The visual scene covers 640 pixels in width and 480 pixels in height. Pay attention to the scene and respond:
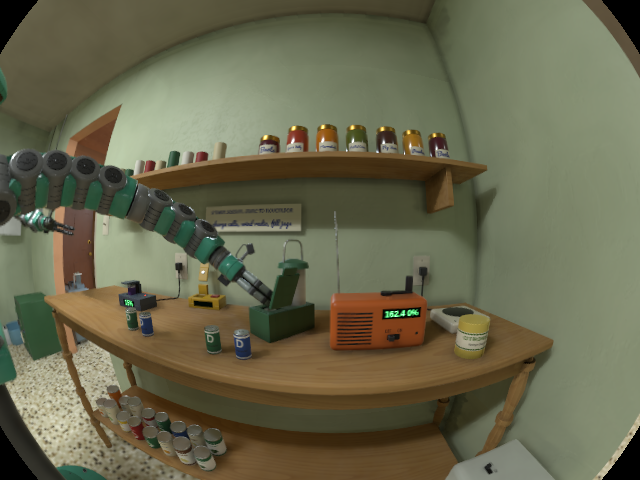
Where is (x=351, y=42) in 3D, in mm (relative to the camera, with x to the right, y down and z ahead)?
(166, -1038, 840)

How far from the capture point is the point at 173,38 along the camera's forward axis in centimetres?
83.7

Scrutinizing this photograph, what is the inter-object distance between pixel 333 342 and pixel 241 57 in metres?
1.358

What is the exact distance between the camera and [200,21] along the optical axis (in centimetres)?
77.3

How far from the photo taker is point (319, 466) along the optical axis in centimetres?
52.7

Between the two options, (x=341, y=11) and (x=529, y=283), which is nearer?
(x=529, y=283)

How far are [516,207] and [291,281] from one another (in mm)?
753

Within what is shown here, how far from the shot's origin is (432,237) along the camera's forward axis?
0.798m

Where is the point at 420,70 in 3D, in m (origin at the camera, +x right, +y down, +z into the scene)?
(0.508, -0.856, 0.817)

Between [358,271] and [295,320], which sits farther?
[358,271]

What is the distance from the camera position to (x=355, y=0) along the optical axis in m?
0.738

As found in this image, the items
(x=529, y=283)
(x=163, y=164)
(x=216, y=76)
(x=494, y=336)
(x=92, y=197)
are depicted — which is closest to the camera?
(x=92, y=197)

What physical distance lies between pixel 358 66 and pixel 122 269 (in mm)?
1605

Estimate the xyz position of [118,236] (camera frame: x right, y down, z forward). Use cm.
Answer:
(-111.4, -1.9, 87.8)

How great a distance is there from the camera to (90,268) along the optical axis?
6.907 feet

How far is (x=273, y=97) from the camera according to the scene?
2.783 feet

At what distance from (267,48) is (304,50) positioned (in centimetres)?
21.1

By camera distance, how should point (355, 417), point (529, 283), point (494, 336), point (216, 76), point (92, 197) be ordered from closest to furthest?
point (92, 197)
point (494, 336)
point (529, 283)
point (355, 417)
point (216, 76)

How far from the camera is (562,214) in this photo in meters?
0.337

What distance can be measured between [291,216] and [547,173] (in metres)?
0.877

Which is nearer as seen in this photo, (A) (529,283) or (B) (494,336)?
(B) (494,336)

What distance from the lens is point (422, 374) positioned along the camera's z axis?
32.6 cm

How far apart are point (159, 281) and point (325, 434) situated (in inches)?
40.67
